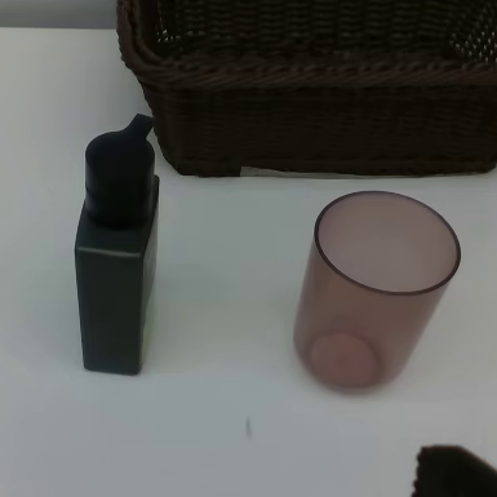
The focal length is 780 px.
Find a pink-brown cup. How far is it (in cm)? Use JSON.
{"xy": [373, 289], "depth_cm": 35.8}
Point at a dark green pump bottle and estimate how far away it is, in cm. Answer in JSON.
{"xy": [120, 274], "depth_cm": 37.2}
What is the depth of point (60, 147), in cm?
56.6
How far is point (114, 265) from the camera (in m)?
0.367
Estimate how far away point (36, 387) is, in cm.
43.5
